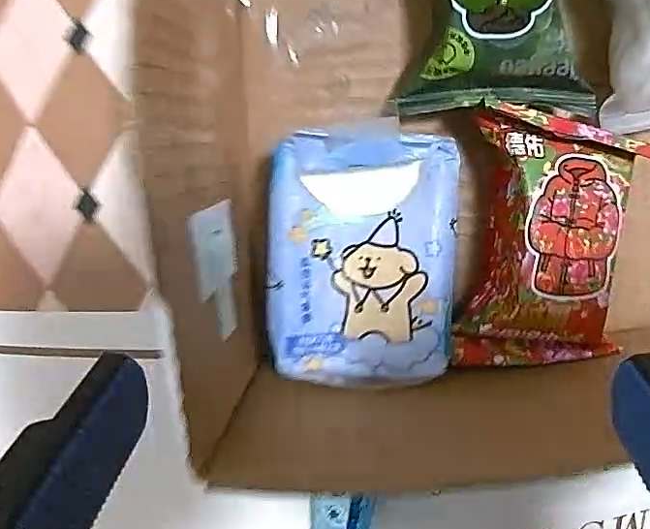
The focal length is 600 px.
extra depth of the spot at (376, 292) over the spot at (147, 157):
0.070 meters
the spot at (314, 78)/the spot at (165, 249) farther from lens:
the spot at (314, 78)
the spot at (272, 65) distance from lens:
0.248 meters
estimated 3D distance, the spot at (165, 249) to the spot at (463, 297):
0.134 meters
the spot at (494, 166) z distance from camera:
0.232 meters
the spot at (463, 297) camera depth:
0.250 meters
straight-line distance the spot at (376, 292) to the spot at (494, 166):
0.070 meters
